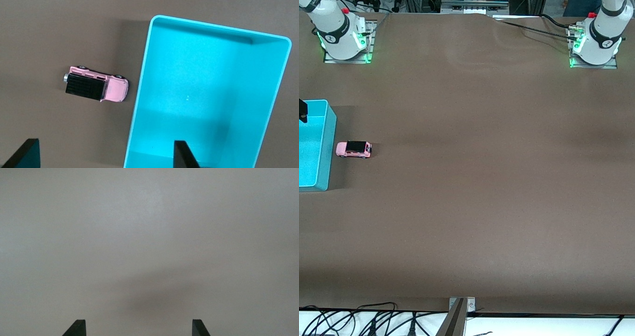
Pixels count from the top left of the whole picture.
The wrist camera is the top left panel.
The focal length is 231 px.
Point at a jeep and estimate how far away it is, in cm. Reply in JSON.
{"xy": [96, 87], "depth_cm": 44.8}
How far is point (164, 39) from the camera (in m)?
0.474
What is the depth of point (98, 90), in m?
0.449
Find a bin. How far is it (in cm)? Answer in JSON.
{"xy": [212, 97], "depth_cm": 49.5}
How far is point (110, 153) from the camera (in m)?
0.519
